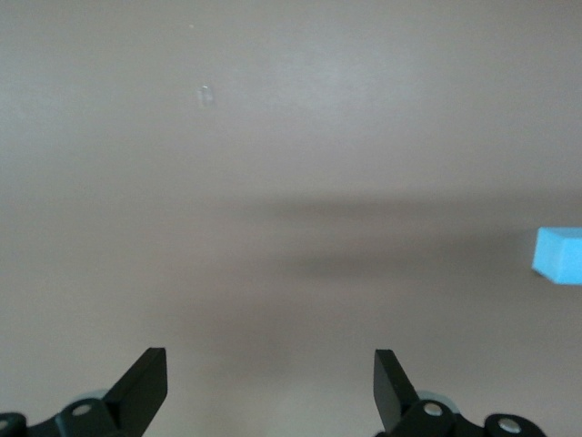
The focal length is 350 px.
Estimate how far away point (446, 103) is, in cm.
47.1
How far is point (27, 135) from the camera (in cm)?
54.5
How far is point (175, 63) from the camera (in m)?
0.496
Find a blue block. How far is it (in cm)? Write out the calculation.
Pixel: (559, 256)
Edge pixels: (556, 283), (558, 228)
Apparent size = √((558 - 556)² + (283 - 228)²) = 55 px
Physical size ≈ 7.5 cm
Distance = focal length · physical size / apparent size = 350 · 7.5 / 55 = 47.7 cm
